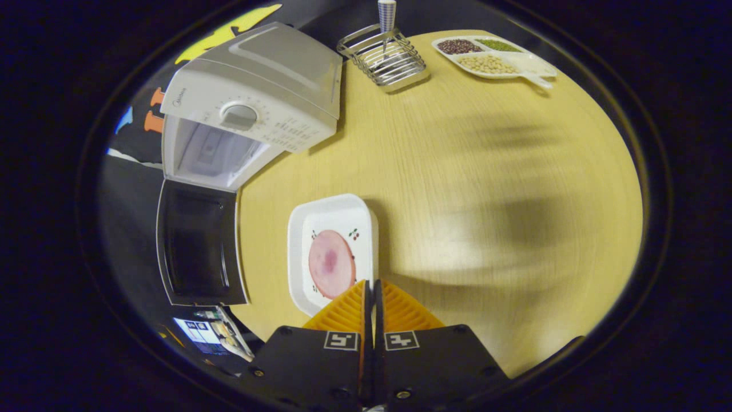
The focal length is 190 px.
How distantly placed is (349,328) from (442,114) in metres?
0.22

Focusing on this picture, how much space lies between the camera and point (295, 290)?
202 mm

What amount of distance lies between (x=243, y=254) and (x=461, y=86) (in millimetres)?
560

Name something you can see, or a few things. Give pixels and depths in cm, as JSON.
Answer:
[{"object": "open microwave", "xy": [245, 120], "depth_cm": 13.8}, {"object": "ham slice", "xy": [330, 264], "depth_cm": 18.7}]

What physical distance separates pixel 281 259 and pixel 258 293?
0.536 ft

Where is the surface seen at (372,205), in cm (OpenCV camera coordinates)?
(0.5, -0.5, 18.8)

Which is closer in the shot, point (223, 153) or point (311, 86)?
point (311, 86)

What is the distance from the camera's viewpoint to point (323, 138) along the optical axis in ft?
0.72

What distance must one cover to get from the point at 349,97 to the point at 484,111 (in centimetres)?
19.8

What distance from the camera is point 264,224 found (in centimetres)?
31.8

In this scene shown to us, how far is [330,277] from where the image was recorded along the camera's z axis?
18.4 centimetres

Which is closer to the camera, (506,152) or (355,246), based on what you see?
(506,152)

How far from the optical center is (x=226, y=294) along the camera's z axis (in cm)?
30.8

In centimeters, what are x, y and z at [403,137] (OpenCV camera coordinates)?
(3.8, -8.7, 17.8)

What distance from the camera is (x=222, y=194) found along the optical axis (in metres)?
0.38

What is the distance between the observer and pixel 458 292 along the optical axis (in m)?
0.13

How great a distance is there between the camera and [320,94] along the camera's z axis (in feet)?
0.62

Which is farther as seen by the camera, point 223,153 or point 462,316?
point 223,153
